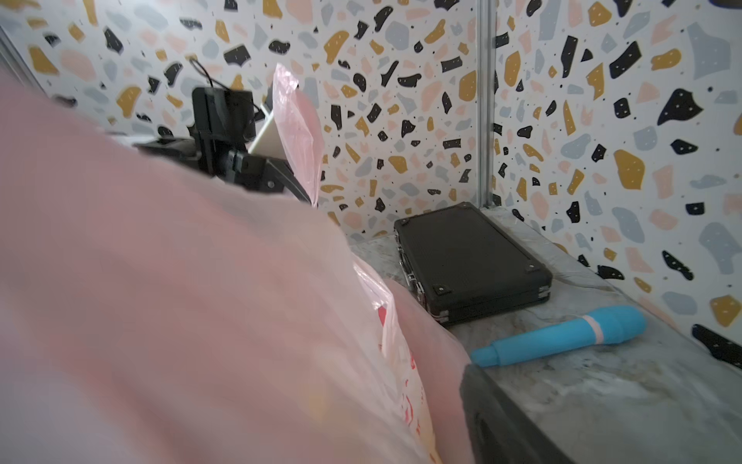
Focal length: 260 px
the black case at (472, 276) side-to-side offset from the gripper axis:
Right by 0.182 meters
the black case at (472, 276) forward offset from the jaw tips along the gripper's axis:
0.306 meters
